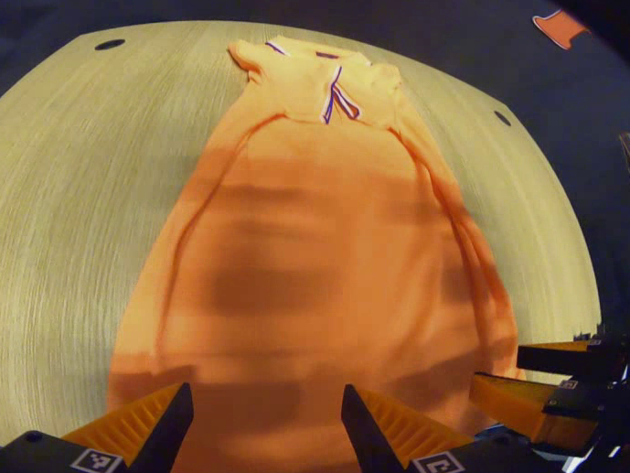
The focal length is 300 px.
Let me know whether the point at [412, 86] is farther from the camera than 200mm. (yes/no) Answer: Yes.
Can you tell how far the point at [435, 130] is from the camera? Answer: 394mm.
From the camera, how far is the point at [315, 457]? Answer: 156mm.
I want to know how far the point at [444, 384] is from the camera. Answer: 212mm.
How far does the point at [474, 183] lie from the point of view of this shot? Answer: 359mm.
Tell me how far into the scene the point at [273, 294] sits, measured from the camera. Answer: 204mm.
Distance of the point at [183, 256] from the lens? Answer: 194mm.
